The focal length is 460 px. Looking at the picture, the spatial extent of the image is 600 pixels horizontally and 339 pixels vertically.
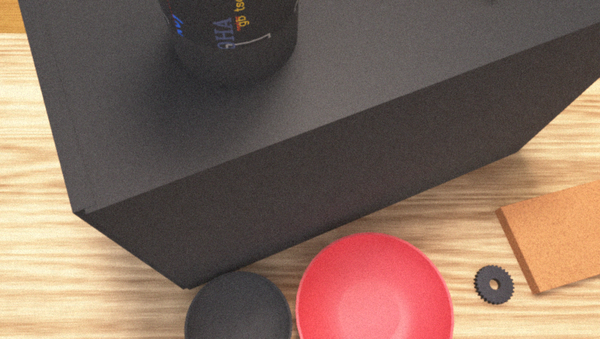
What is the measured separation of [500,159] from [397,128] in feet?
1.147

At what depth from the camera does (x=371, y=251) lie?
57.0 cm

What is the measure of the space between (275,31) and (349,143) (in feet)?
0.357

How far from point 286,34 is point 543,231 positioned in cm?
46.7

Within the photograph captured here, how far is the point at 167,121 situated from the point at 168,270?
208 mm

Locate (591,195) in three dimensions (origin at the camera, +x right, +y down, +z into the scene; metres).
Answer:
(0.388, 0.034, 0.609)

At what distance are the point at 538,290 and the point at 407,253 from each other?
6.57 inches

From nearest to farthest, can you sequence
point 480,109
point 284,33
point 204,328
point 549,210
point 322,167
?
point 284,33 → point 322,167 → point 480,109 → point 204,328 → point 549,210

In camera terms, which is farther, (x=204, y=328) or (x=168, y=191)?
(x=204, y=328)

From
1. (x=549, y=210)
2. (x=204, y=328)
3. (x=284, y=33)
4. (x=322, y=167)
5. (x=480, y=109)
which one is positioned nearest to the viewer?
(x=284, y=33)

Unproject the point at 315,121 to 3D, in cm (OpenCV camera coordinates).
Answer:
(1.0, -3.1, 30.2)

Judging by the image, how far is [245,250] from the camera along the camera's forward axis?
50.7 centimetres

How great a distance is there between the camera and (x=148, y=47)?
321 mm

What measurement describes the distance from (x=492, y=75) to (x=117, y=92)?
0.891ft

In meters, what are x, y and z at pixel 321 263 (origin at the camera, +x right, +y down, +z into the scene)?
(0.026, 0.114, 0.553)

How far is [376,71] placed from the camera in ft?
1.044

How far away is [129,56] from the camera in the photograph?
317 mm

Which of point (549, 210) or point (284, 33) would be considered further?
point (549, 210)

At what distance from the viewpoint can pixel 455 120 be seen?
40.7 cm

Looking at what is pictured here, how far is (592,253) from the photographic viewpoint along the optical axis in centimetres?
57.8

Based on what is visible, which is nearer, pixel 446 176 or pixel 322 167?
pixel 322 167

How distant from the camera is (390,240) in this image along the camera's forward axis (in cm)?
55.7

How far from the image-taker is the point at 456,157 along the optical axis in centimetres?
53.0
